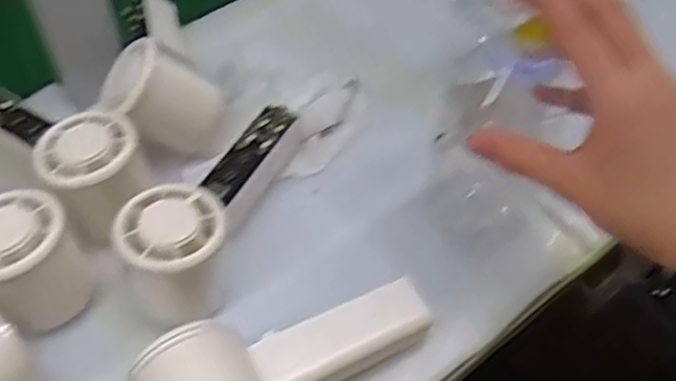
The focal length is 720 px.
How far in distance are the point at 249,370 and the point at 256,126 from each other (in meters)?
0.166

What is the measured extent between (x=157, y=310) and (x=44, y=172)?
0.099 meters

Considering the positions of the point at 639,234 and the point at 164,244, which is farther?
the point at 164,244

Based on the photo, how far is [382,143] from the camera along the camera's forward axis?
1.548 feet

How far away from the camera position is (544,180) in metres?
0.344

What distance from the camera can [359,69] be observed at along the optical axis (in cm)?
51.2

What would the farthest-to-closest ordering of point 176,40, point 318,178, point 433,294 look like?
point 176,40
point 318,178
point 433,294

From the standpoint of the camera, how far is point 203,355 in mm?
342

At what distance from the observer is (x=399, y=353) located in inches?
14.77

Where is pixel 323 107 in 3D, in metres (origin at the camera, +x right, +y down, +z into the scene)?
(-0.010, -0.057, 0.490)

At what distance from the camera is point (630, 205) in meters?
0.322

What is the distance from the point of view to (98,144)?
402 mm

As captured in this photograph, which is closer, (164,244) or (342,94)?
(164,244)

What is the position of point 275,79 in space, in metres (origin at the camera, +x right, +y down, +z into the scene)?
(-0.044, -0.079, 0.510)

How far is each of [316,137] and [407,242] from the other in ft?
0.330

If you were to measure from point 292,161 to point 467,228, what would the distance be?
0.397 ft

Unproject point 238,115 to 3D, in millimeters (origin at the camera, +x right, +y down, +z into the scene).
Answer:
(-69, -52, 495)

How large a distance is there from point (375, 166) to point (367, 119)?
43mm

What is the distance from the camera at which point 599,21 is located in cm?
32.3

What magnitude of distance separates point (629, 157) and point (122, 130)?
0.271m

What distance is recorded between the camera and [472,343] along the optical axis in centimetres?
40.6

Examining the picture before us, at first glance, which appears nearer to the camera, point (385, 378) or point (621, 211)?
point (621, 211)

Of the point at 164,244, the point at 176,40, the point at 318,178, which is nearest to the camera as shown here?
the point at 164,244
